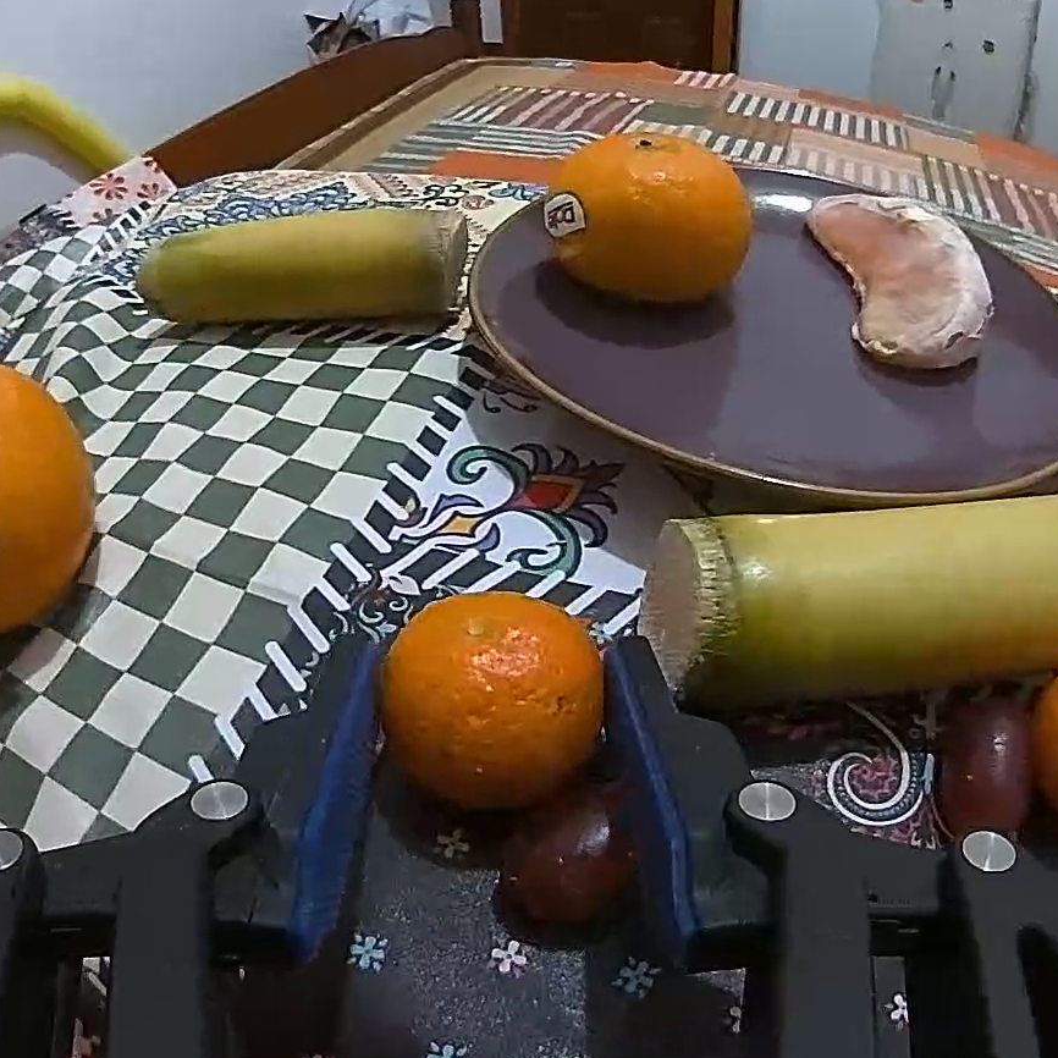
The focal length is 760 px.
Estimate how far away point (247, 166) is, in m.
0.833
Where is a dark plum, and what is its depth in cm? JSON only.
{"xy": [568, 852], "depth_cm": 10.0}
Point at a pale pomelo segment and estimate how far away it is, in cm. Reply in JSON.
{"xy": [915, 284], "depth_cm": 19.9}
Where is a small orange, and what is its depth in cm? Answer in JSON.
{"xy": [492, 696], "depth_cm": 10.6}
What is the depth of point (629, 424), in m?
0.164
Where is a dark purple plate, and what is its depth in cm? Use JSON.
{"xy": [764, 389], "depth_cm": 19.2}
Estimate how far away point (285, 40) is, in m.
1.640
